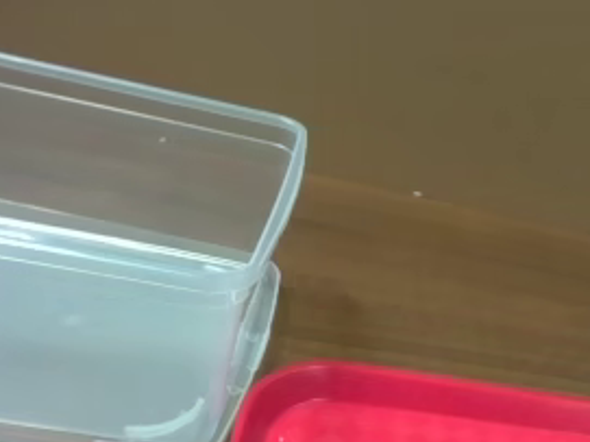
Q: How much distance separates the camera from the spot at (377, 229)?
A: 55.4 cm
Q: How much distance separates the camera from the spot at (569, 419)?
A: 36.0 cm
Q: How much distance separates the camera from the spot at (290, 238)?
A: 52.0 cm
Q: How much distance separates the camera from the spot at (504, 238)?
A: 57.2 cm
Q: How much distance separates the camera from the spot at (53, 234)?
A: 46.8 cm
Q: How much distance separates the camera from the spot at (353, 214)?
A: 57.2 cm
